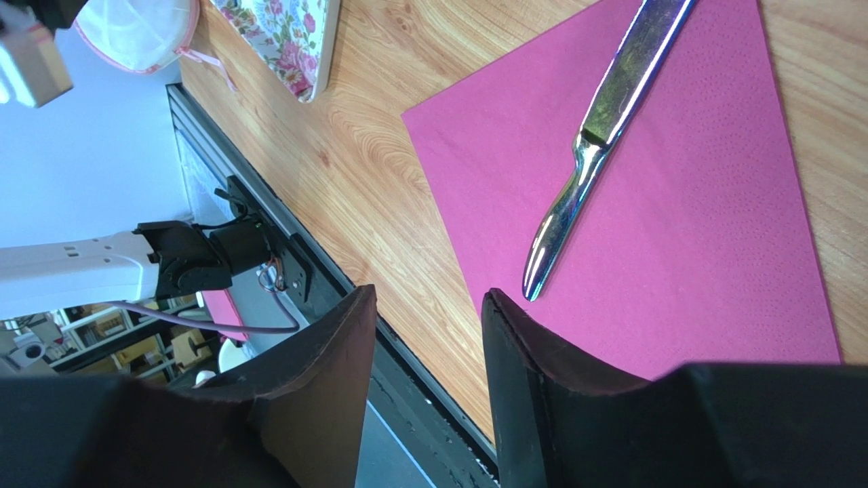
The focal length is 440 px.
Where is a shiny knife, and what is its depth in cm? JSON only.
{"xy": [658, 21], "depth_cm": 16.9}
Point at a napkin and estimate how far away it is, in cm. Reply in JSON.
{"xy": [685, 283], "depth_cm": 20.4}
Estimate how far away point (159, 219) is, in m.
0.823
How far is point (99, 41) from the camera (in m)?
0.472
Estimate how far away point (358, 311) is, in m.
0.115
